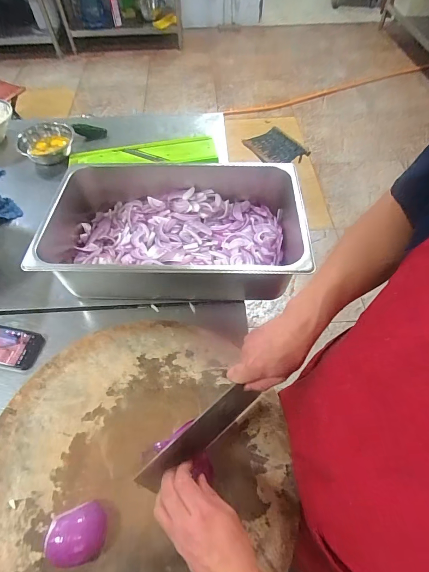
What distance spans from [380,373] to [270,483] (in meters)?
0.287

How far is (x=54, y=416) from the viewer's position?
0.516m

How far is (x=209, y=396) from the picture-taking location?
53.0 centimetres

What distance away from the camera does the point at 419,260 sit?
0.286 metres

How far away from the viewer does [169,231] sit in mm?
761

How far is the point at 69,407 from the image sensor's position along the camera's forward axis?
20.62 inches

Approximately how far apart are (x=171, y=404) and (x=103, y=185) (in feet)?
1.883

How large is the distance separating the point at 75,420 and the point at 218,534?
0.277 m

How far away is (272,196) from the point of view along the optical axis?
32.02 inches

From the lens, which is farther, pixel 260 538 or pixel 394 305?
pixel 260 538

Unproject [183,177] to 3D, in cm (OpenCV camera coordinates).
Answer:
(-7.7, -27.0, 81.0)

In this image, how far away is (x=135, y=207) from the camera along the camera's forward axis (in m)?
0.810

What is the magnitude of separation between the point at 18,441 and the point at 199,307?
38.9cm

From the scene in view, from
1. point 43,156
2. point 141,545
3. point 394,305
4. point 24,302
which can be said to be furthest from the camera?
point 43,156

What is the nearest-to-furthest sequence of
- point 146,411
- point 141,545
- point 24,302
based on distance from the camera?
point 141,545 → point 146,411 → point 24,302

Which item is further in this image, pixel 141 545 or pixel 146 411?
pixel 146 411

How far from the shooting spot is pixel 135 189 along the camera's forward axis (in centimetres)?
85.2

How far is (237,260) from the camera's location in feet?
2.349

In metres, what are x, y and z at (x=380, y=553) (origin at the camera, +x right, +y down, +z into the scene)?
(0.129, 0.208, 0.253)

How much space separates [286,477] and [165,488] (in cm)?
18.0

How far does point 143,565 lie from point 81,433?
7.64 inches

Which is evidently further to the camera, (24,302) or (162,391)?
(24,302)

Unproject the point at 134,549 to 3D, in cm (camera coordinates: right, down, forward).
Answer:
(-10.5, 34.5, 42.6)
